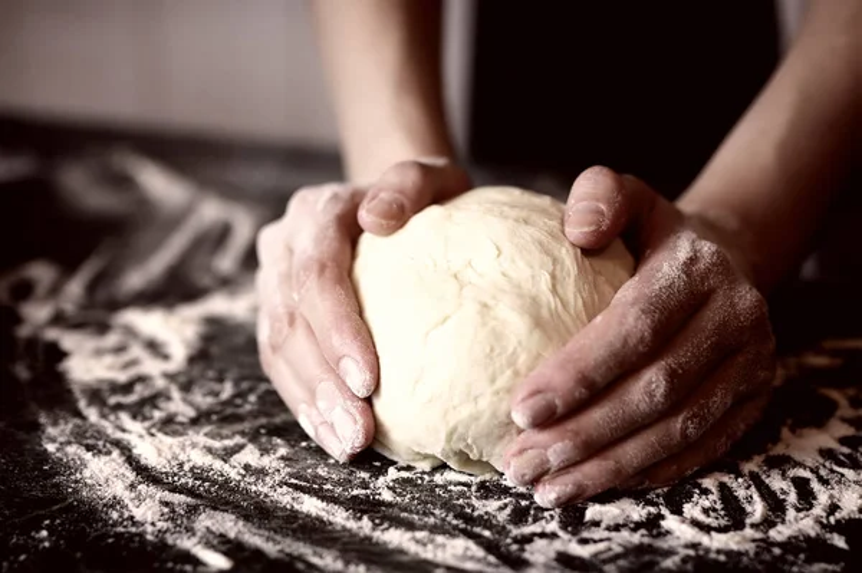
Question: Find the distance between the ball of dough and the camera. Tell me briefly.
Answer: 523 mm.

